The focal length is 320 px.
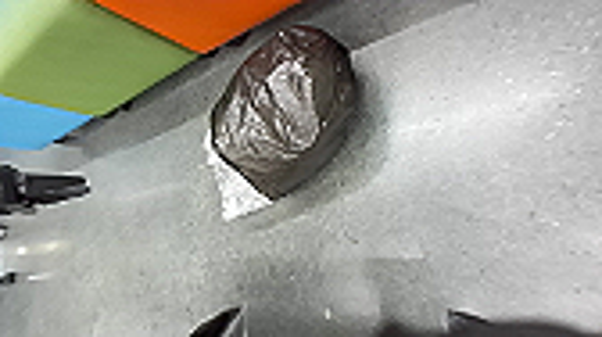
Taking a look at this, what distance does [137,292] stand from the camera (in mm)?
1133

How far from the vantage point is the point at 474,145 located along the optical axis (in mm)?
604

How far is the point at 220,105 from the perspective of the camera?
70.1 cm

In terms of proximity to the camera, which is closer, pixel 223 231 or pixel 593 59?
pixel 593 59

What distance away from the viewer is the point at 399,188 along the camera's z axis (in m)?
0.669

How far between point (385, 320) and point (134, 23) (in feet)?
2.857

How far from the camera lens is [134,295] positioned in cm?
114.1

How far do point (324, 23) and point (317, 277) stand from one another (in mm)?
625

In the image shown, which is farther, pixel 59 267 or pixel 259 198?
pixel 59 267

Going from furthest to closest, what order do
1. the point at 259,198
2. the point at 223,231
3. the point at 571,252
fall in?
1. the point at 223,231
2. the point at 259,198
3. the point at 571,252

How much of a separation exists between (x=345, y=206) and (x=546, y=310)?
38.7cm

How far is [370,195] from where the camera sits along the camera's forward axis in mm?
701

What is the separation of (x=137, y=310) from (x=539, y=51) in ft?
4.337

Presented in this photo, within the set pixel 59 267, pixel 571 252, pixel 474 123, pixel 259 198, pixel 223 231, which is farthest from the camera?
pixel 59 267

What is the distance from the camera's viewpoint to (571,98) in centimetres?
53.2

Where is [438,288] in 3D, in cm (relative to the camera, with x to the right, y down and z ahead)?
(25.9, 22.5, 60.5)

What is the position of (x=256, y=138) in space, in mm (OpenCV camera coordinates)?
(-83, -58, 615)

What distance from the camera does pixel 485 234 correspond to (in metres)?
0.576

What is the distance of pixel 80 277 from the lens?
1.373m

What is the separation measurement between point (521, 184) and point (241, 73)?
0.551 metres

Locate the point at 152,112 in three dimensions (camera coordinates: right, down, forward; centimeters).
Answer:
(-55.6, -20.9, 121.8)

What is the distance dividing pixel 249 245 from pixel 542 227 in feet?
2.117
